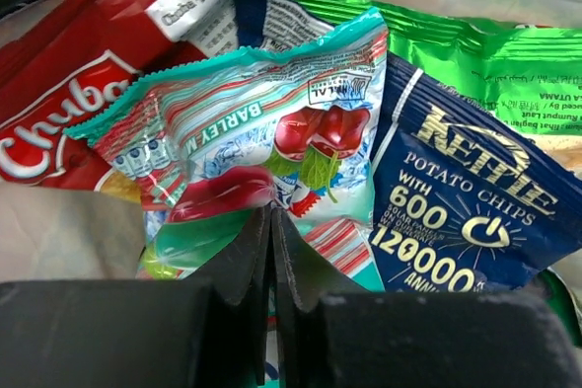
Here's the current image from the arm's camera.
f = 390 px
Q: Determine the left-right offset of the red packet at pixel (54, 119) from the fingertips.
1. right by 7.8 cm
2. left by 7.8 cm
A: 2.
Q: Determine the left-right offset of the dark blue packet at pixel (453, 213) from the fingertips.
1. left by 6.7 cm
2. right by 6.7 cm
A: 2.
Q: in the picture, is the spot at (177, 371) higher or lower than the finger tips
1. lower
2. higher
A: 1.
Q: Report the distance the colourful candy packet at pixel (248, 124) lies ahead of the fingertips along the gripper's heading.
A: 0.9 cm
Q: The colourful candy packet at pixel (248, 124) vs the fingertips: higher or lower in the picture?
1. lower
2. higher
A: 2.
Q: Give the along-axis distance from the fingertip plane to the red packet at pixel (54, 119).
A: 2.1 cm
